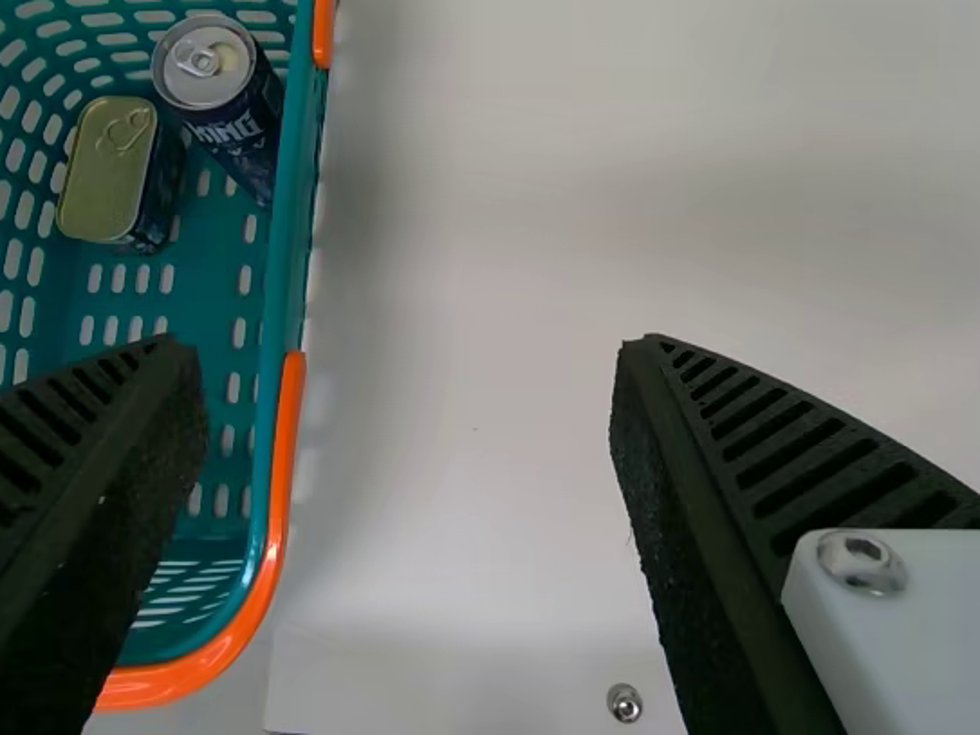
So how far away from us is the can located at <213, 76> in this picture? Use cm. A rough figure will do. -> Approximately 35 cm.
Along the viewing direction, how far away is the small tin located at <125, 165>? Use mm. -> Approximately 457 mm.
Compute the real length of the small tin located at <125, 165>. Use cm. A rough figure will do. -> Approximately 10 cm.
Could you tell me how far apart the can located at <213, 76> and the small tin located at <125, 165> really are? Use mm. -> Approximately 143 mm.
